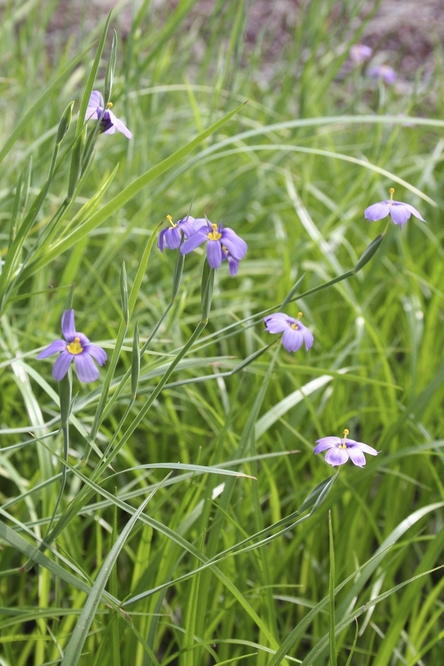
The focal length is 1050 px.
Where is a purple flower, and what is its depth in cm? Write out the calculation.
Location: (75, 352)
Edges: (62, 317), (92, 381)
Apparent size = √((92 - 62)² + (381 - 317)²) = 71 px
True size ≈ 1.9 cm
Distance = focal length · true size / apparent size = 1050 · 1.9 / 71 = 28.1 cm
